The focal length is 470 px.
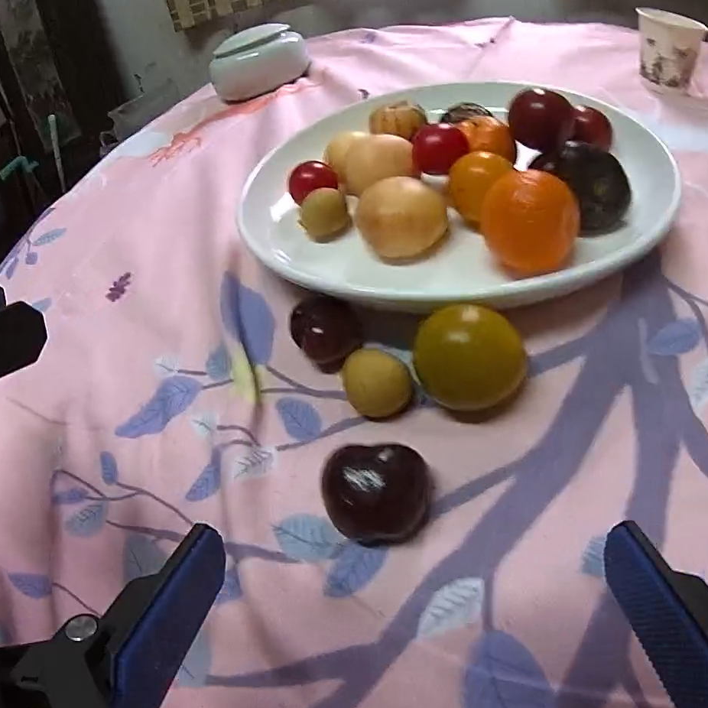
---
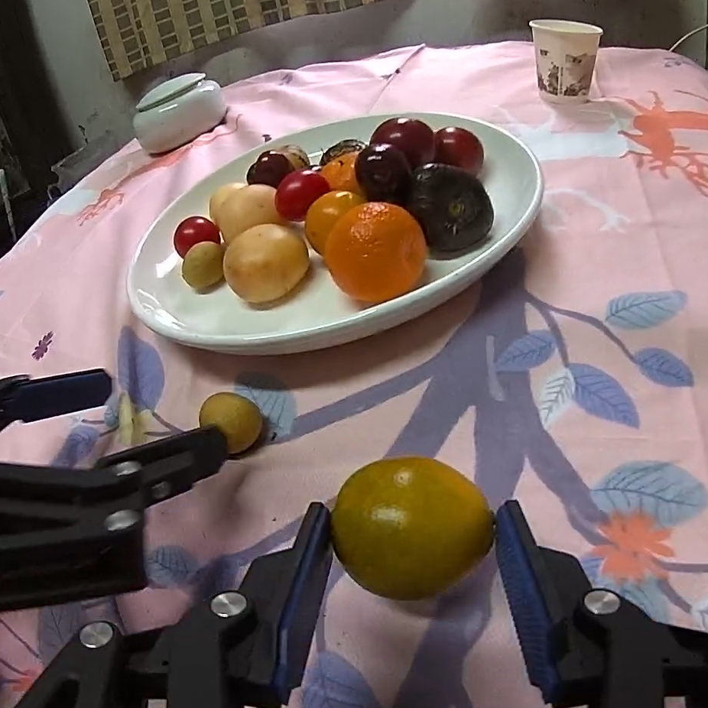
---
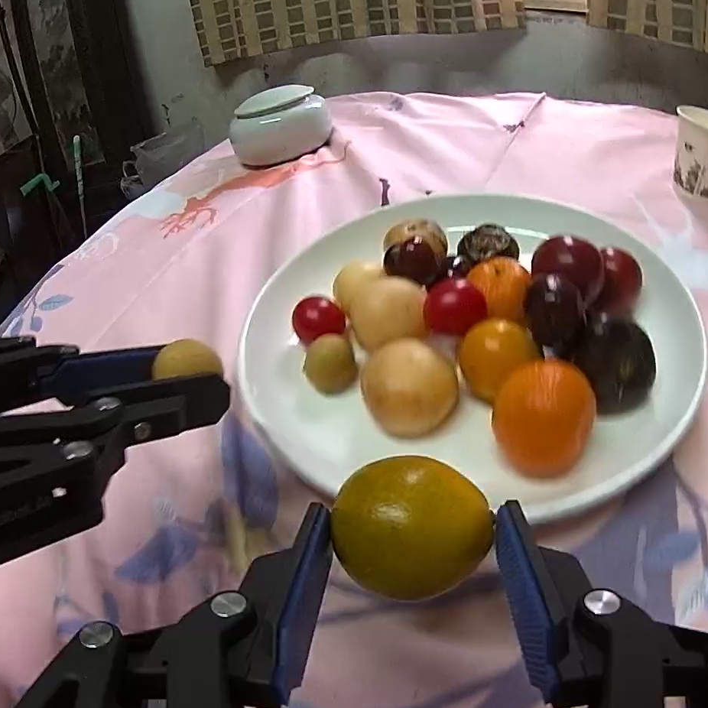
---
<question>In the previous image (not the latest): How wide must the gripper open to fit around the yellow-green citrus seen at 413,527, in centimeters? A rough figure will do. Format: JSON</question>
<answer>{"estimate_cm": 4}</answer>
